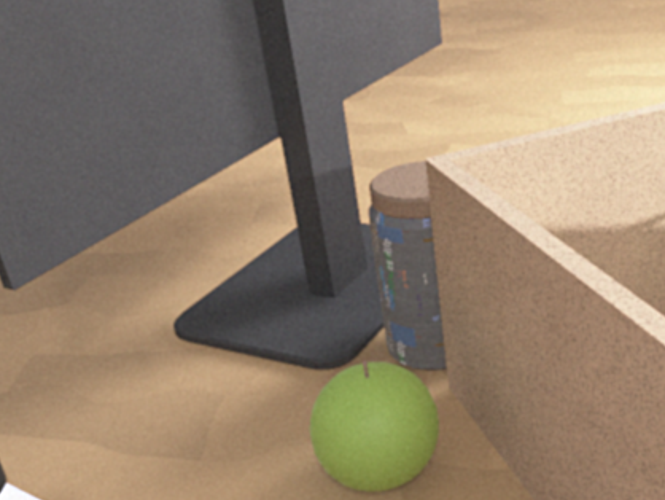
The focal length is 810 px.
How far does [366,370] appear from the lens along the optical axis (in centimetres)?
46.1

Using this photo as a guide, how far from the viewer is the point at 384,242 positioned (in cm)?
54.2

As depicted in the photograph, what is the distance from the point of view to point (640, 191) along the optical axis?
0.525 metres

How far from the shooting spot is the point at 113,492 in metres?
0.522

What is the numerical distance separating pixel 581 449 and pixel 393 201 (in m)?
0.212

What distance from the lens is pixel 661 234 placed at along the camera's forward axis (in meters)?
0.545

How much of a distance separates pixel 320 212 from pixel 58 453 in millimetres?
248

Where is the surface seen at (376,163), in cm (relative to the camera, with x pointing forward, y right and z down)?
(97.2, 5.4, -10.4)

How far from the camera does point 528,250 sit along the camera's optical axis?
0.373 metres

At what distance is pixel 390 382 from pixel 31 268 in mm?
204

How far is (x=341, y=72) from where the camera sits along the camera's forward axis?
0.689m

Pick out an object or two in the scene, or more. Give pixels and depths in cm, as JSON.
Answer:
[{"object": "monitor", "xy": [155, 7], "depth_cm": 51.1}]

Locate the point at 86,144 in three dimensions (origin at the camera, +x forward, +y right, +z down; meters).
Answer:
(0.482, -0.137, -0.060)

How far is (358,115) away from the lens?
1152 millimetres
